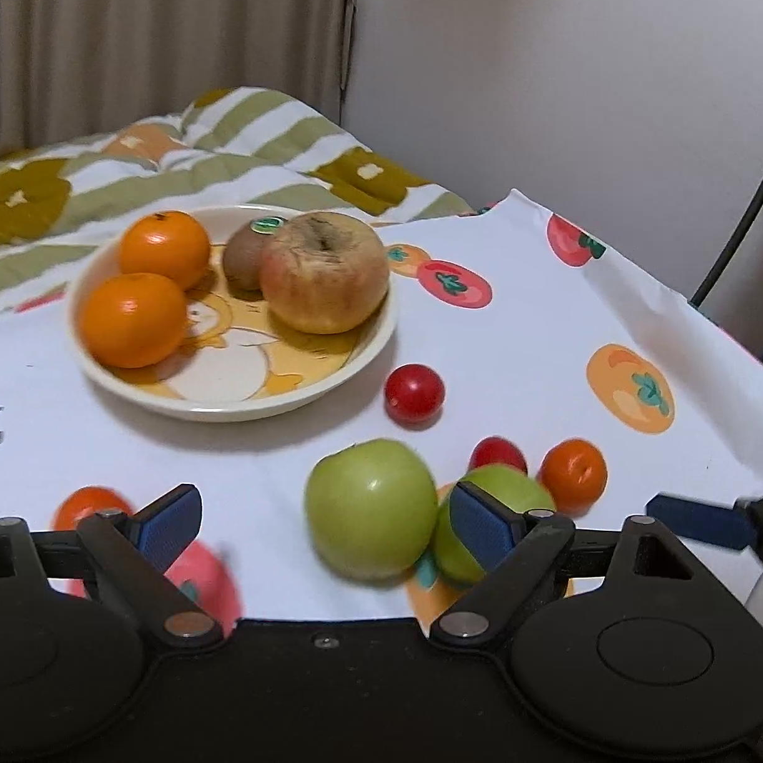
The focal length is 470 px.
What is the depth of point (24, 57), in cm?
73.7
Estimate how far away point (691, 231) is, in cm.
57.8
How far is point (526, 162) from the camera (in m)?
0.837
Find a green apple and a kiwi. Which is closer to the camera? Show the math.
Green apple: at (369, 496), depth ≈ 16.4 cm
Kiwi: at (241, 256), depth ≈ 27.8 cm
Depths: 16.4 < 27.8
Answer: green apple
